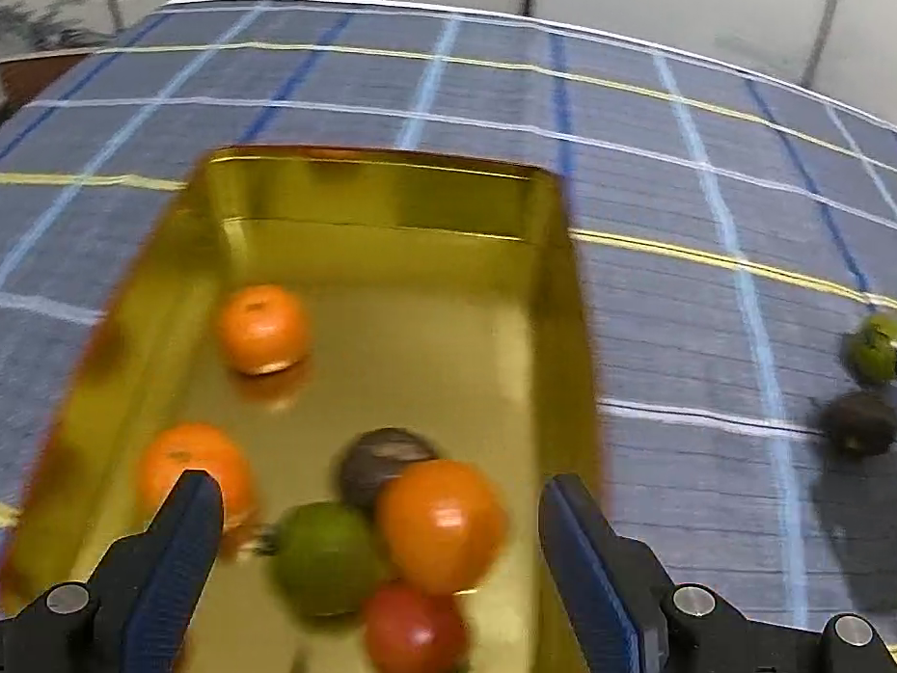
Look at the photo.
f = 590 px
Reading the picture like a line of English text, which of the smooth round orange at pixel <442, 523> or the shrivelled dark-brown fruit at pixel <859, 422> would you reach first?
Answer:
the smooth round orange
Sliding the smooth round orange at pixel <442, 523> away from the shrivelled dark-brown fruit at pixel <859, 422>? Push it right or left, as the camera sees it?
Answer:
left
